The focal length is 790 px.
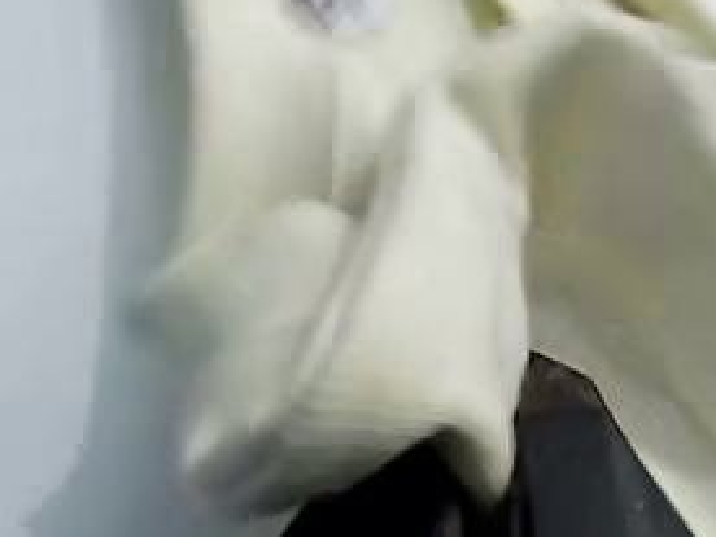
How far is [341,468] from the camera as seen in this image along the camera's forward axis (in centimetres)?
6.5

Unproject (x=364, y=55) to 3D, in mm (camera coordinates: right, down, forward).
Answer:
(2, -38, 148)

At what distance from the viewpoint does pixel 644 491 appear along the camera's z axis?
0.199 ft

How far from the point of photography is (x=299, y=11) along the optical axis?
0.498 ft

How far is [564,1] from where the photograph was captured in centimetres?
17.1

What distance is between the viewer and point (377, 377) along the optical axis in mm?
64

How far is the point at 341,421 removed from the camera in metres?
0.064

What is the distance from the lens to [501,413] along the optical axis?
0.064 metres

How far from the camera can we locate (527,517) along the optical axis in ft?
0.196

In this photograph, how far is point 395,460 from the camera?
0.214 feet
